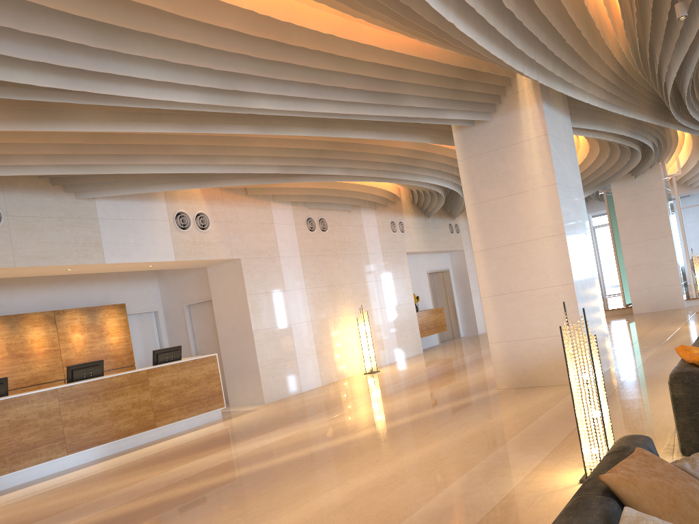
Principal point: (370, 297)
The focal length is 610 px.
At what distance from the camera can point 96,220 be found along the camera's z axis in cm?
847

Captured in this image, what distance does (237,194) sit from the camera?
35.4ft

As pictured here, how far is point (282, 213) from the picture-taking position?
38.5 feet

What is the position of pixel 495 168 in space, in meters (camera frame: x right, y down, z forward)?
(1.63, -1.67, 7.90)

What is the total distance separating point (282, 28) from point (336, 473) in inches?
156

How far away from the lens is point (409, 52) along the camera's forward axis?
634 cm

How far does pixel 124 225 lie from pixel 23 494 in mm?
3894

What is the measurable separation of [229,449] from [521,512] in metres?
4.38

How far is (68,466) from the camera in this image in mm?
7697

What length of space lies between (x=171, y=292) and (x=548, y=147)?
786 cm

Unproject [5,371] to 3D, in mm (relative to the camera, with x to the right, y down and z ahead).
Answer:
(-5597, 1145, 9290)

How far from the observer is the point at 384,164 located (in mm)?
10077

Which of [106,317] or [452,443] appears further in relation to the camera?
[106,317]

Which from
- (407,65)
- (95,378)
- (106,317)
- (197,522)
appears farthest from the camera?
(106,317)

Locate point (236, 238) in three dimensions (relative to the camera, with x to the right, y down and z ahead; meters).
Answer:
(-2.35, -1.03, 10.62)

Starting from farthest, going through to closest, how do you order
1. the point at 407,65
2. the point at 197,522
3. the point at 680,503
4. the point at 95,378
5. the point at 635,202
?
the point at 635,202 > the point at 95,378 > the point at 407,65 > the point at 197,522 > the point at 680,503

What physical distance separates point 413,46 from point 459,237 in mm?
12044

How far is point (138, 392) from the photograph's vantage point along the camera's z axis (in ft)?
28.2

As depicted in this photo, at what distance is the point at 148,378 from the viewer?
28.8 ft

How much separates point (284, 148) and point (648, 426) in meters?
5.87

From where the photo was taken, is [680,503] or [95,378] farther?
[95,378]

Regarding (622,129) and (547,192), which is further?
(622,129)

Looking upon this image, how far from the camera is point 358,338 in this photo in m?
13.2
